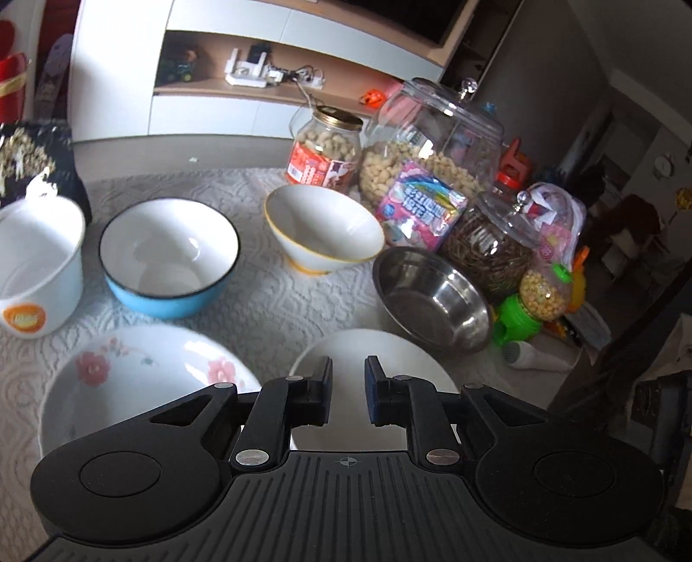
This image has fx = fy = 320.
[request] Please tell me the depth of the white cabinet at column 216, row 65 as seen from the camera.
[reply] 143.4 centimeters.
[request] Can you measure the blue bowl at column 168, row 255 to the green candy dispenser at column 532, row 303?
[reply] 47.2 centimeters.
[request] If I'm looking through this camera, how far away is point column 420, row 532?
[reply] 4.0 centimeters.
